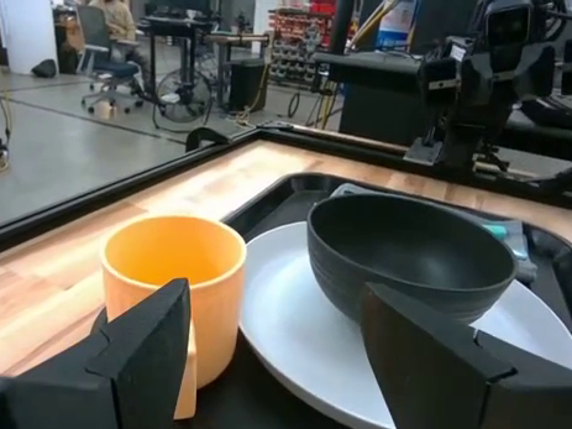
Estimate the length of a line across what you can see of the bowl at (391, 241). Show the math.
Real size: about 13.7 cm
Edge pixels: (310, 257), (514, 260)
Apparent size = sqrt((514 - 310)^2 + (260 - 257)^2) = 204 px
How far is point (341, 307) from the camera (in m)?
0.29
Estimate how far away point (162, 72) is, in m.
4.35
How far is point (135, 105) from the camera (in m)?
4.27
